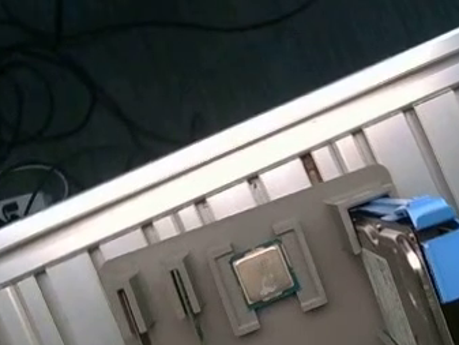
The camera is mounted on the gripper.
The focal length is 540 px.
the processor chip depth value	0.35 meters
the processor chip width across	0.03 meters
